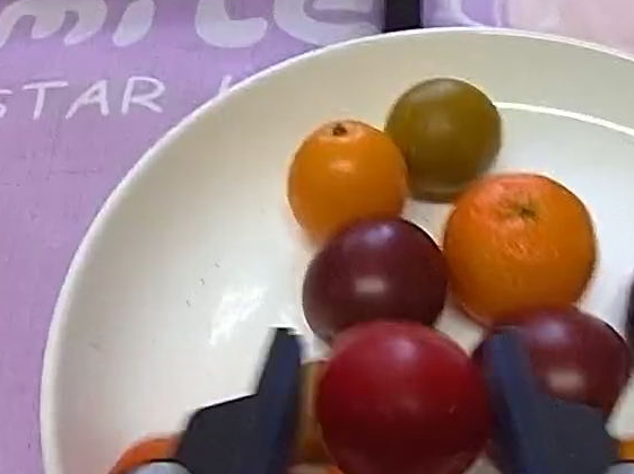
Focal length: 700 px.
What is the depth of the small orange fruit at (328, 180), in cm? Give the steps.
Physical span ≈ 3.6 cm
Edges: (287, 194), (403, 156)
Span in the image = sqrt((403 - 287)^2 + (194 - 156)^2) = 122 px
Depth = focal length * physical span / span in the image = 700 * 3.6 / 122 = 20.7 cm
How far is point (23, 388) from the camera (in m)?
0.182
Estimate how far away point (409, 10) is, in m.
0.301
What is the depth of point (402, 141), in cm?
21.9
